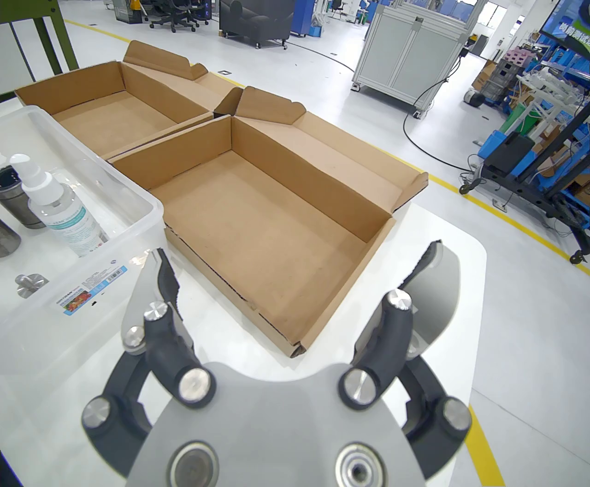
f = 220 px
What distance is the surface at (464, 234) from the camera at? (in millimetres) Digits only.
408
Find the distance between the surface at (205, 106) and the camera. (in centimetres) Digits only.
39
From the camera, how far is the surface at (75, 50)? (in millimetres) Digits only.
2145
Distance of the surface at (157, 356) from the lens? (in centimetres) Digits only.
7
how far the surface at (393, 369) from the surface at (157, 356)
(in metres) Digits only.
0.07
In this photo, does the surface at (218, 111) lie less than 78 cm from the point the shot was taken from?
yep
